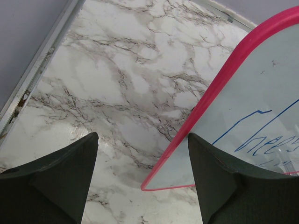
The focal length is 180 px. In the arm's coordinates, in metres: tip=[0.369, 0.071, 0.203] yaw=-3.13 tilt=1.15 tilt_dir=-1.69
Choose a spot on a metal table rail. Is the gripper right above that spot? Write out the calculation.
Metal table rail: pixel (37, 65)
Spot straight below the gripper: (117, 150)
Offset right in the image: about -0.150 m
Offset up in the image: about 0.150 m
Image right, in the arm's axes = (cos(yaw), sin(yaw)) = (cos(-3.13), sin(-3.13)) = (-1.000, -0.012)
Image up, in the arm's axes = (-sin(yaw), cos(yaw)) = (0.012, -1.000)
Move = offset right * image right + offset up * image up = -0.150 * (-1.000, -0.012) + 0.150 * (0.012, -1.000) = (0.152, -0.148) m
Target = tip + move = (0.369, 0.071) + (0.152, -0.148) = (0.521, -0.077) m
Length of the move = sqrt(0.152^2 + (-0.148)^2) = 0.212 m
Lined up (within 0.02 m)? 0.212 >= 0.02, so no
